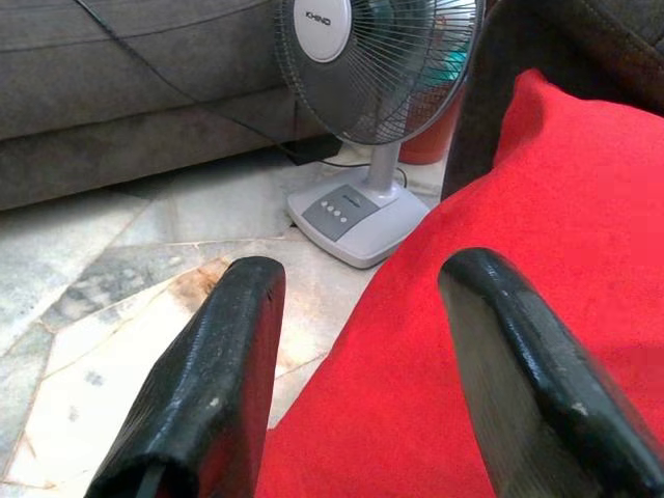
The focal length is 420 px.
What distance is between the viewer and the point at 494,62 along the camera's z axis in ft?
1.39

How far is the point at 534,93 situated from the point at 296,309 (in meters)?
0.46

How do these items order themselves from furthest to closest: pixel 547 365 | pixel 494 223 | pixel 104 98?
1. pixel 104 98
2. pixel 494 223
3. pixel 547 365

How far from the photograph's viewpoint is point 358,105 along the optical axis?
0.57 meters

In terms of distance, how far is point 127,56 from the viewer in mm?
574

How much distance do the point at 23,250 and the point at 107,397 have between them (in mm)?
332

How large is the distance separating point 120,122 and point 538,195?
0.62 meters

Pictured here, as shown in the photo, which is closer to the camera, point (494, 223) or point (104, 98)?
point (494, 223)

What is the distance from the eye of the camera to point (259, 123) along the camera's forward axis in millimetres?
796

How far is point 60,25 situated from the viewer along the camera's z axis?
52.4 cm

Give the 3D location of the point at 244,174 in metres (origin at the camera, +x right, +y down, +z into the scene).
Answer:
(-0.194, -0.163, 0.896)

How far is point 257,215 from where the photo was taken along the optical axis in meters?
0.82

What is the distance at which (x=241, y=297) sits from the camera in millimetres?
77

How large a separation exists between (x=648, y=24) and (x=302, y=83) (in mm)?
393

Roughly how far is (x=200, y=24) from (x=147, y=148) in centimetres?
22.7

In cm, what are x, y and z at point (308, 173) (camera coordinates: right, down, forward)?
(-5.8, -17.0, 92.5)

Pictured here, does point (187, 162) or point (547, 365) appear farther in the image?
point (187, 162)

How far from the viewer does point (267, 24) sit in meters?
0.65

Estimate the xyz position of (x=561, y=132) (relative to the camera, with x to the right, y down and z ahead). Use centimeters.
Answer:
(16.9, -8.8, 30.9)

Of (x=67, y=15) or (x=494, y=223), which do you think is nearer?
(x=494, y=223)

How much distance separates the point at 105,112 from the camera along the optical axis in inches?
24.23

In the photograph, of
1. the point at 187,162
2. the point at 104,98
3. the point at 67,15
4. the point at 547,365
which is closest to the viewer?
the point at 547,365

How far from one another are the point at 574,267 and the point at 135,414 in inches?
11.21
